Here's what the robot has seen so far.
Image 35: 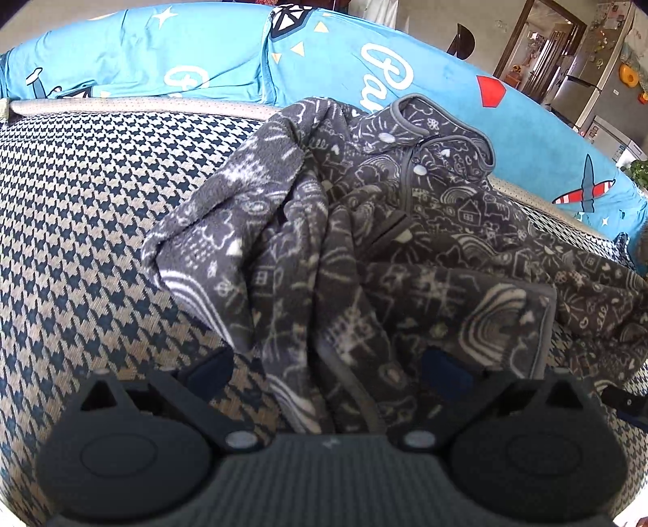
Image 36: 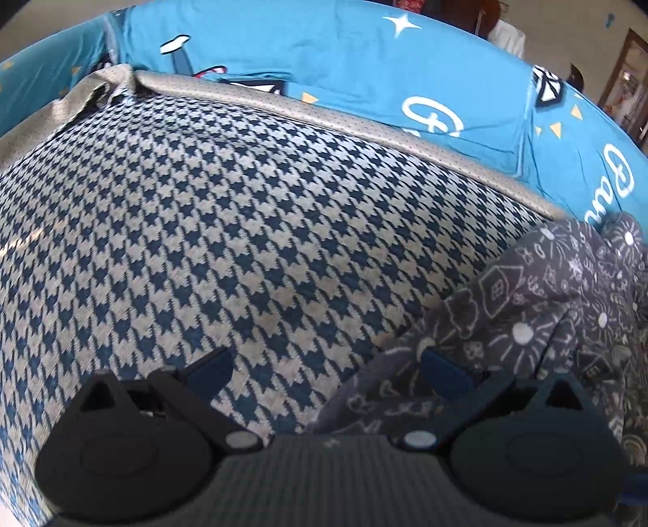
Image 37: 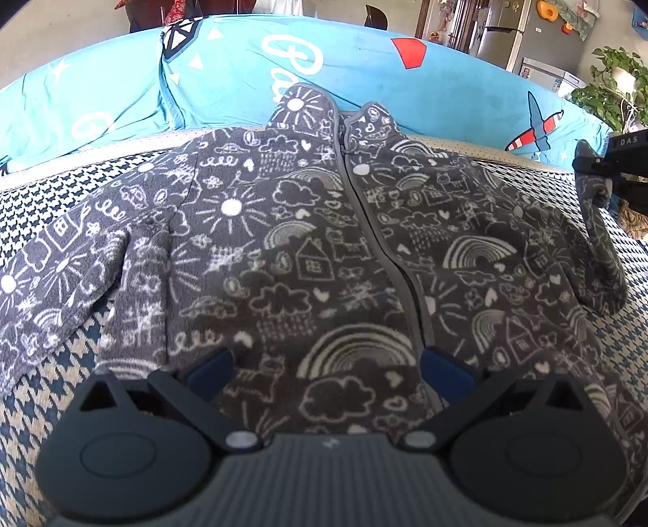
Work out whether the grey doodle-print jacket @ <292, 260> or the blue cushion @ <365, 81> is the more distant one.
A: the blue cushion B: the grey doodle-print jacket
A: the blue cushion
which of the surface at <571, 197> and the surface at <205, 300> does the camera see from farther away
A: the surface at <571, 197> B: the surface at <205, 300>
A: the surface at <571, 197>
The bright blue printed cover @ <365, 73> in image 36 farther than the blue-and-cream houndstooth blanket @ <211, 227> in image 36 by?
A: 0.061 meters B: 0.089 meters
B: 0.089 meters
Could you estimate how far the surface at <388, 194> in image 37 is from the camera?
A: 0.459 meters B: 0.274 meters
B: 0.274 meters
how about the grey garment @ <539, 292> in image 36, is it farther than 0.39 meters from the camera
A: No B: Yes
A: No
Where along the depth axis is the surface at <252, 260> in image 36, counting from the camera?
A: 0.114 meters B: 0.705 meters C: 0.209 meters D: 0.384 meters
C: 0.209 meters
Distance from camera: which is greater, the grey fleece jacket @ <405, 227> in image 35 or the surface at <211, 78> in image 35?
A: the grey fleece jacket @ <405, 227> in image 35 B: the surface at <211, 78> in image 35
B: the surface at <211, 78> in image 35
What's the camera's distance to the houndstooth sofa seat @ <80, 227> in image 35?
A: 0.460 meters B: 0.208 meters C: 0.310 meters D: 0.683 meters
B: 0.208 meters
